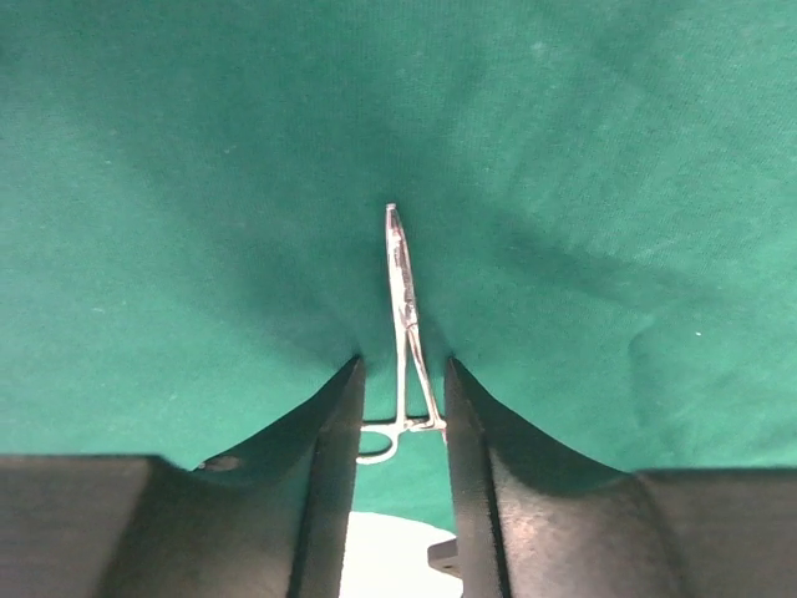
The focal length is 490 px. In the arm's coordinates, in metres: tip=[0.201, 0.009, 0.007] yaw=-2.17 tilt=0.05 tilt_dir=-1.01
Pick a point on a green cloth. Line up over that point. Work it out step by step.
Green cloth: pixel (585, 161)
Going straight down, the gripper lands at: (403, 369)
Offset right in the image ≈ 0.037 m
Offset up in the image ≈ 0.072 m
Image right, in the arm's axes = (cos(yaw), sin(yaw)) = (cos(-2.17), sin(-2.17)) = (-0.564, -0.826)
Image up, in the arm's axes = (-sin(yaw), cos(yaw)) = (0.826, -0.564)
Move = offset right · image right + offset up · image up = 0.037 · (-0.564, -0.826) + 0.072 · (0.826, -0.564) = (0.039, -0.071) m
Target = tip + move = (0.201, 0.009) + (0.039, -0.071) = (0.240, -0.062) m
Length of the move = √(0.039² + (-0.071)²) = 0.081 m
Lined up before the move (within 0.02 m)? 0.081 ≥ 0.02, so no
